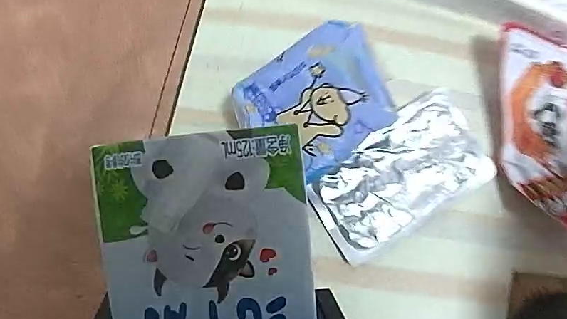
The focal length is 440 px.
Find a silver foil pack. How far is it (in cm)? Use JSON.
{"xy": [404, 175], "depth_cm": 30.3}
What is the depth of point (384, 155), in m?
0.308
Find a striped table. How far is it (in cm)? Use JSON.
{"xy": [429, 293], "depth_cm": 28.3}
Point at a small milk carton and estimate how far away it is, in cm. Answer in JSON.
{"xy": [208, 285], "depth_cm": 9.7}
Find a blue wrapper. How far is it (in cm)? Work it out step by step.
Pixel: (311, 90)
Opposite edges: (282, 52), (353, 151)
Size in the image = √((353 - 282)² + (151 - 52)²) = 122 px
Real size ≈ 9.1 cm
Distance = focal length · real size / size in the image = 440 · 9.1 / 122 = 32.8 cm
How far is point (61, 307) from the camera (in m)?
0.322
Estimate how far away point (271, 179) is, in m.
0.100
